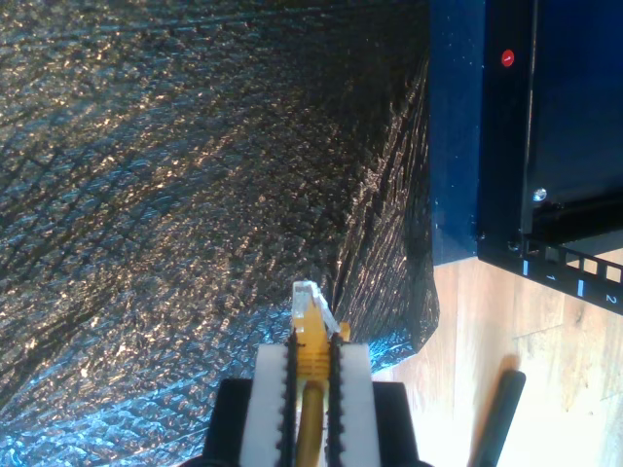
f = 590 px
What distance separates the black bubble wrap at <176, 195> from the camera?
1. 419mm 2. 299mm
2
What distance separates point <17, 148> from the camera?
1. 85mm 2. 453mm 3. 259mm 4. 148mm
3
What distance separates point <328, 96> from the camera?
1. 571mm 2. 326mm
2
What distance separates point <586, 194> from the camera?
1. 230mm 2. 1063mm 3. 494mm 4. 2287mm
3
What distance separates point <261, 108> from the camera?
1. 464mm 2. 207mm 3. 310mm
3
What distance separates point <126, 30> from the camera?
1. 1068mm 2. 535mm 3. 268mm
3
